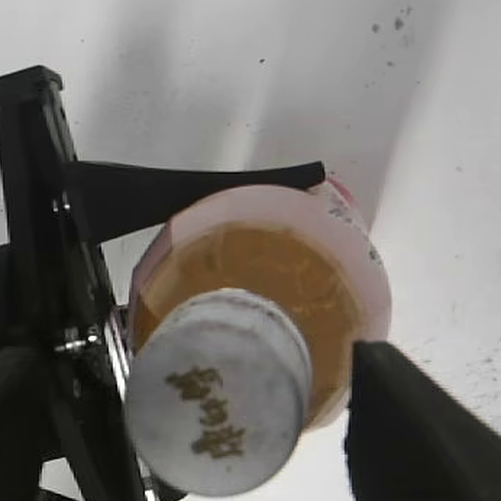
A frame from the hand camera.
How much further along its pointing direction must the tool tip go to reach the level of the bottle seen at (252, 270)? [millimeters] 27 mm
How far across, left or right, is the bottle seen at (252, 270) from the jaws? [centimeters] right 1.2 cm
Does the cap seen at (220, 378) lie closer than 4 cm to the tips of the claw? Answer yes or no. yes
